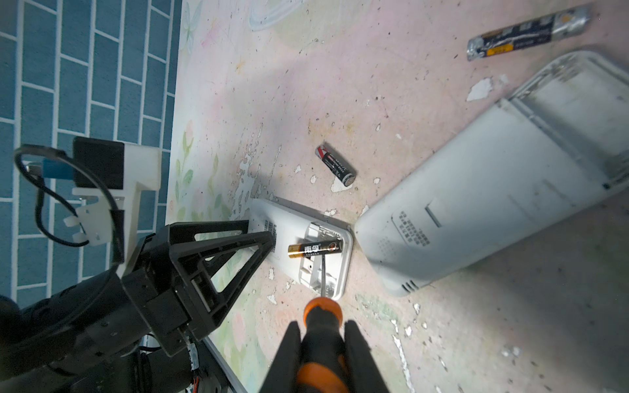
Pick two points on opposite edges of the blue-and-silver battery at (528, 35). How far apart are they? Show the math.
Actual span: about 1.2 cm
Endpoints: (525, 21), (532, 46)
Span in pixels = sqrt((532 - 525)^2 + (46 - 21)^2) = 26 px
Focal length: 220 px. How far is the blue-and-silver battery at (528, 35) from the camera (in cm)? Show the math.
Depth = focal length * actual span / span in pixels = 220 * 1.2 / 26 = 10.2 cm
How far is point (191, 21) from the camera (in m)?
0.425
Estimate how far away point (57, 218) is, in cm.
42.7
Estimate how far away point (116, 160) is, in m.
0.149
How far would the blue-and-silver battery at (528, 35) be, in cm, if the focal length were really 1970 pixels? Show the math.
Depth = focal length * actual span / span in pixels = 1970 * 1.2 / 26 = 90.9 cm
